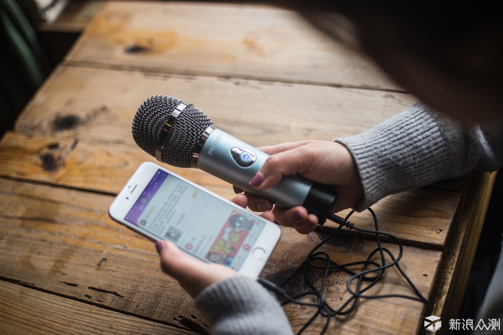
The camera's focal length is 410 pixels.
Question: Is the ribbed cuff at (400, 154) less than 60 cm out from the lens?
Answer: yes

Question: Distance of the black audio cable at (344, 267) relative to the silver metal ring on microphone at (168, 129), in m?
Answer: Around 0.188 m, point to point.

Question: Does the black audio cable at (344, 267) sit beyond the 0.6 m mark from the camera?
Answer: no

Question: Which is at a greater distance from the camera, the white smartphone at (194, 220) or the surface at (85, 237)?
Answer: Probably the surface at (85, 237).

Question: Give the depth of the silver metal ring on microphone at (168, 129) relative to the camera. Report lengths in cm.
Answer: 34.1 cm from the camera.

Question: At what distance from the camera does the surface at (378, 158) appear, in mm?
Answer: Around 358 mm.

